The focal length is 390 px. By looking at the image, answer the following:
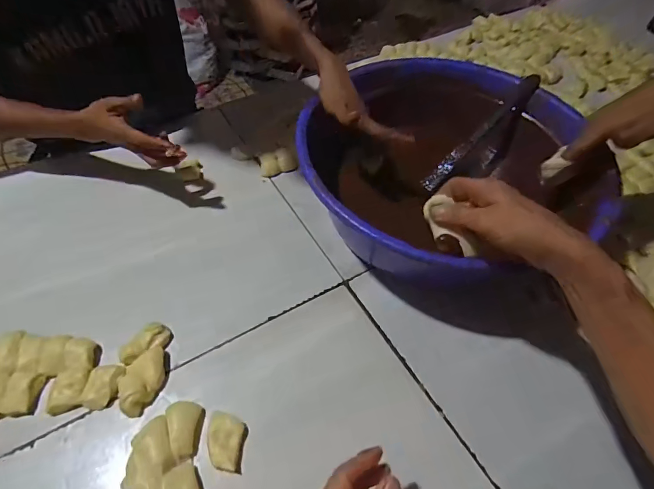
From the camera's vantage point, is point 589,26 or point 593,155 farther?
point 589,26

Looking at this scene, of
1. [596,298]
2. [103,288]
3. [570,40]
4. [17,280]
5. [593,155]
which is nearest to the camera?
[596,298]

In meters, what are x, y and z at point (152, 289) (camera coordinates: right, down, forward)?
(-0.313, 0.079, 0.687)

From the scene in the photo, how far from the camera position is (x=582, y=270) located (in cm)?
32.6

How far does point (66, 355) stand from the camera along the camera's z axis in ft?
1.555

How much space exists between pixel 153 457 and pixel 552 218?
0.455 m

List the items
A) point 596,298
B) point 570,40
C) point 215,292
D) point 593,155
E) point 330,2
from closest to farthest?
1. point 596,298
2. point 593,155
3. point 215,292
4. point 570,40
5. point 330,2

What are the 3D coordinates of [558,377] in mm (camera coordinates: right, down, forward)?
(272, 156, 470)

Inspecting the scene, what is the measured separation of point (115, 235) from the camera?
65.7 cm

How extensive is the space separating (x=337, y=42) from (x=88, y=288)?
2.027 meters

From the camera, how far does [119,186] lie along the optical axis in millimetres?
678

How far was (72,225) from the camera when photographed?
24.33 inches

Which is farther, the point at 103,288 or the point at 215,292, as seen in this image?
the point at 215,292

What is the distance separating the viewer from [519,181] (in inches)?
26.49

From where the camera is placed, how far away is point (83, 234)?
0.626 metres

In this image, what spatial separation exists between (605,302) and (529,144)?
1.313 ft

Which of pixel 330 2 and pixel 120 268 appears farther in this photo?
pixel 330 2

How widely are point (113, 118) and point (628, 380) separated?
652 mm

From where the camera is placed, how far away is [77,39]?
0.607 metres

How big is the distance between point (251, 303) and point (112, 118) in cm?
41.0

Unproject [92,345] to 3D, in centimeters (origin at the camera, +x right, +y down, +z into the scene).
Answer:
(-29.7, 12.7, 48.6)

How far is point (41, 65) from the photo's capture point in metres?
0.604

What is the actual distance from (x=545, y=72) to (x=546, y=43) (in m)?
0.143
